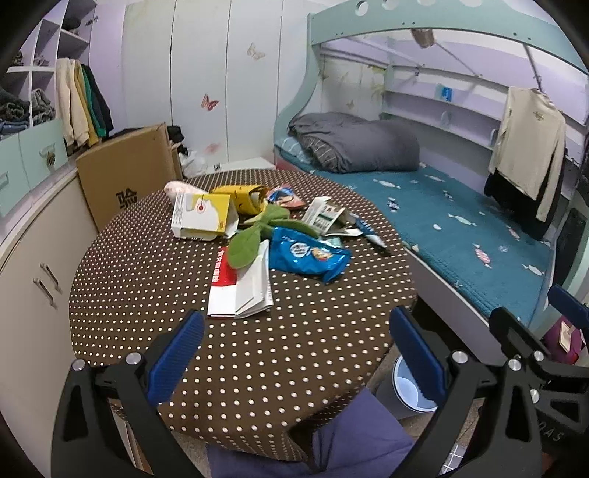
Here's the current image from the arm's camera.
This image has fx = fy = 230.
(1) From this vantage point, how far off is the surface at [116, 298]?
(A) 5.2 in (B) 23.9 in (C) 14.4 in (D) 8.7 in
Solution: (D) 8.7 in
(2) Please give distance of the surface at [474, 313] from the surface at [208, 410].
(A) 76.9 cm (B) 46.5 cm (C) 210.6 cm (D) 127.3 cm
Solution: (A) 76.9 cm
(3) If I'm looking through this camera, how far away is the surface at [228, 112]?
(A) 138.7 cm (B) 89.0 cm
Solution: (A) 138.7 cm
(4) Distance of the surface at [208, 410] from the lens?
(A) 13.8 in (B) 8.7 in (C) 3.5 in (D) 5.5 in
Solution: (D) 5.5 in
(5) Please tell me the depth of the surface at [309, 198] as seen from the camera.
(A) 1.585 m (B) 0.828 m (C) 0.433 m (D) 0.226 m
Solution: (C) 0.433 m
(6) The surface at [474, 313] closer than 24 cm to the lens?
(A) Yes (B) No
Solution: (B) No
